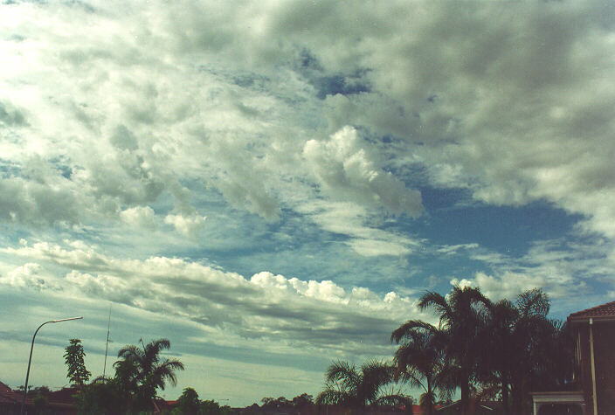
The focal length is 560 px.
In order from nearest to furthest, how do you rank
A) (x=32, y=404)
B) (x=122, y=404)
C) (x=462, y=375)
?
(x=462, y=375) → (x=122, y=404) → (x=32, y=404)

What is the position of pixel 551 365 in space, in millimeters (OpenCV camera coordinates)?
(14401, 9326, 32812)

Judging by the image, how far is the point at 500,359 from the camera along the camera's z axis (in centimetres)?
3384

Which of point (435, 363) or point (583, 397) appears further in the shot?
point (435, 363)

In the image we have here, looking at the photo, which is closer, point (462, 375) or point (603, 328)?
point (603, 328)

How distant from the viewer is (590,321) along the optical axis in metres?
24.8

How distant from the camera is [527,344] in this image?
3381 centimetres

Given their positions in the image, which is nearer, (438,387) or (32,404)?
(438,387)

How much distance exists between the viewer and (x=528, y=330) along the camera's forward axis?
3397 centimetres

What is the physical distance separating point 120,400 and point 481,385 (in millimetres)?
25022

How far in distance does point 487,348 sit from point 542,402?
6052mm

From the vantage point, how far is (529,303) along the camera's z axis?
34875 millimetres

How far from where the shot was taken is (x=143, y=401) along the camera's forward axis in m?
42.0

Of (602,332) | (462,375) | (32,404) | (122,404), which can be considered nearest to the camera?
(602,332)

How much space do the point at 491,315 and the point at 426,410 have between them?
790cm

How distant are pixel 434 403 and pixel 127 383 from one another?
22743 mm

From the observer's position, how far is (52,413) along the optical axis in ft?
131

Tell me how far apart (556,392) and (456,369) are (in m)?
6.93

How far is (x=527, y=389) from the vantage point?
1375 inches

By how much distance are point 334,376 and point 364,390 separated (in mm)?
2046

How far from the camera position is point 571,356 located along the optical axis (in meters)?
33.2

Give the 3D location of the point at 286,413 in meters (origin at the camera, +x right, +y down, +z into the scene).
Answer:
(-2.03, 19.51, 52.66)

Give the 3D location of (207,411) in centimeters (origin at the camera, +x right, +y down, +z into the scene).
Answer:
(-735, 1495, 4088)
